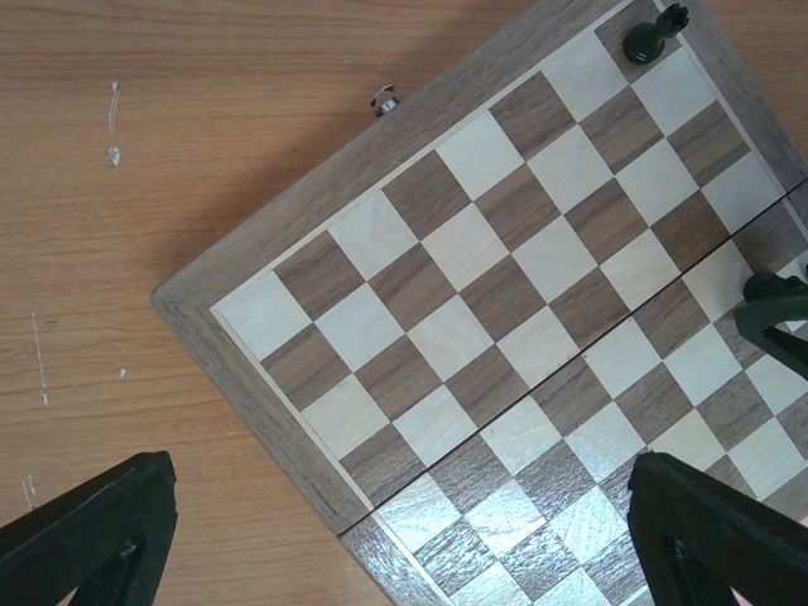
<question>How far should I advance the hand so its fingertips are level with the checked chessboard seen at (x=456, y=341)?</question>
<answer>0.131 m along the approach axis.</answer>
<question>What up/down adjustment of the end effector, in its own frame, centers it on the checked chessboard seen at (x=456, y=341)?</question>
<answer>The gripper should go 0.041 m down.</answer>
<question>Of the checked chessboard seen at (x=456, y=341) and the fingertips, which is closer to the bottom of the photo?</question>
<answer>The fingertips are nearer the bottom of the photo than the checked chessboard seen at (x=456, y=341).</answer>
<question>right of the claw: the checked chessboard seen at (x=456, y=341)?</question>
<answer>Yes</answer>
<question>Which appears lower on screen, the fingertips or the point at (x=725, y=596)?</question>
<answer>The point at (x=725, y=596) is lower in the picture.</answer>
